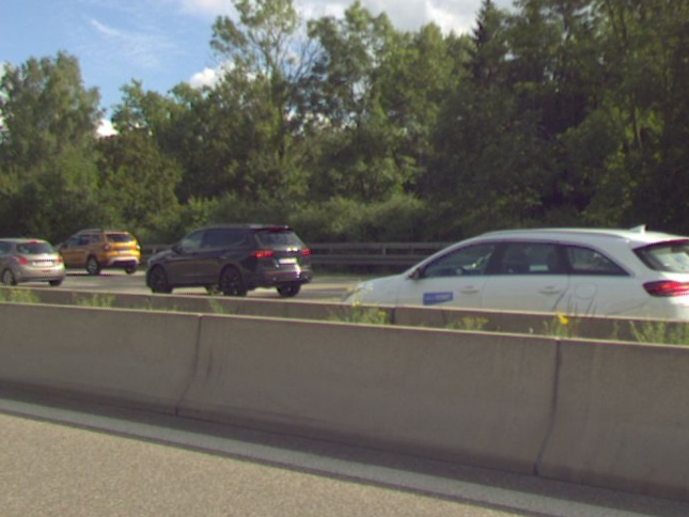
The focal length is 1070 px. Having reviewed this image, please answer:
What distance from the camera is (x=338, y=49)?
48.4m

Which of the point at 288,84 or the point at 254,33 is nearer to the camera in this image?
the point at 288,84

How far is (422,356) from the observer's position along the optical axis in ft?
24.0

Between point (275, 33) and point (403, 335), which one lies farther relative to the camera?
point (275, 33)

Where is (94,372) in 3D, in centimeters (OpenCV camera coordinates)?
(-226, 100, 983)

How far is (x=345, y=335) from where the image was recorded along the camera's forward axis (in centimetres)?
785

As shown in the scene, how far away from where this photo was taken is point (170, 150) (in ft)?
253

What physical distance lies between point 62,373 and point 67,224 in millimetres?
50832

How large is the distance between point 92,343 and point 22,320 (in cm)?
126

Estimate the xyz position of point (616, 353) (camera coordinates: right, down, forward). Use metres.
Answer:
(1.62, 0.54, 6.30)

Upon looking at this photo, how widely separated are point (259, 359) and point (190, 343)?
85cm

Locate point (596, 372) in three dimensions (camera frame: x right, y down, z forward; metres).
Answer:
(1.51, 0.66, 6.35)

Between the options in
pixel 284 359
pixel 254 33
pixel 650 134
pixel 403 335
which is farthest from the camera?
pixel 254 33

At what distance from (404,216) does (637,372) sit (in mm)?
38371

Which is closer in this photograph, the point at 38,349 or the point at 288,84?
the point at 38,349

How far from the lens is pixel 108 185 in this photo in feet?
194

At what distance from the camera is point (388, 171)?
47864mm

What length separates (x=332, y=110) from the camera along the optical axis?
49157mm

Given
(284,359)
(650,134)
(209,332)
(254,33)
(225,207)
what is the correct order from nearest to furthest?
1. (284,359)
2. (209,332)
3. (650,134)
4. (225,207)
5. (254,33)

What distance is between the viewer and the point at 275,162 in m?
55.6

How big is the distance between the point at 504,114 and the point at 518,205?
3.29 metres

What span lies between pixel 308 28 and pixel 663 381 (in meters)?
45.2

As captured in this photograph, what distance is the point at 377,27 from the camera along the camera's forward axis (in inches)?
1934
